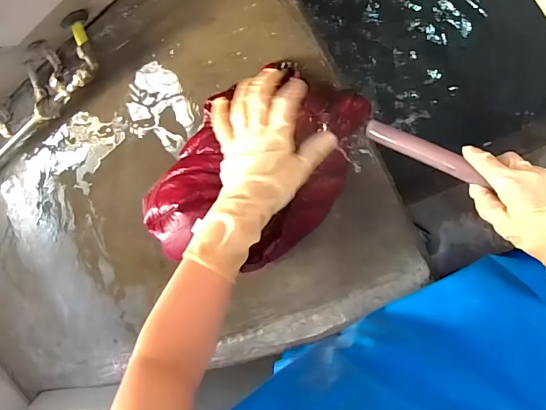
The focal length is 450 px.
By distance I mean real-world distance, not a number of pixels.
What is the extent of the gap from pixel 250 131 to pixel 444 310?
0.306 m

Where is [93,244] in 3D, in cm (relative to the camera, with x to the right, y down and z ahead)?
(-33.4, 8.2, 77.8)

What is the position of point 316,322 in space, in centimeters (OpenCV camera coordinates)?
(6.3, 18.4, 67.3)

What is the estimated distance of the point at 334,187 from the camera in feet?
1.885

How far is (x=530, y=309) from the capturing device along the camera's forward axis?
0.398 metres

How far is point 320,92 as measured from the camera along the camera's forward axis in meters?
0.541

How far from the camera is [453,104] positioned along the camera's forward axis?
669 millimetres

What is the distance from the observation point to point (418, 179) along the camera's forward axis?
24.78 inches

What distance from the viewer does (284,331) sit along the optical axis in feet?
2.282

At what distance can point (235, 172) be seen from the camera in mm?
489

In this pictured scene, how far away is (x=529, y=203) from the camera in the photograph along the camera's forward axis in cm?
35.1

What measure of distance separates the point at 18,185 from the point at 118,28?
40.9cm

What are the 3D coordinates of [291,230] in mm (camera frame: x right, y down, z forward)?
(24, 34, 585)

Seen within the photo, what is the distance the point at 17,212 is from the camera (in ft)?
2.700
